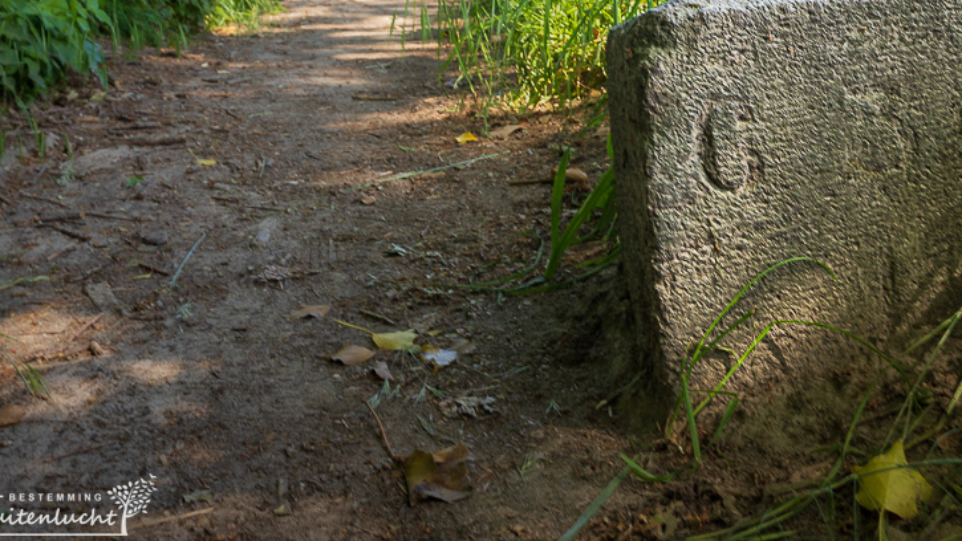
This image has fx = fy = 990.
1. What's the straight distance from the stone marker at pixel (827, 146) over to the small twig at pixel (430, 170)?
25.8 inches
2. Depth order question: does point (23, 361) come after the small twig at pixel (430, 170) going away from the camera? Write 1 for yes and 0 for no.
0
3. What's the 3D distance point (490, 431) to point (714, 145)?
10.5 inches
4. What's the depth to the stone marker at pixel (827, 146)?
26.4 inches
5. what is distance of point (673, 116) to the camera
25.4 inches
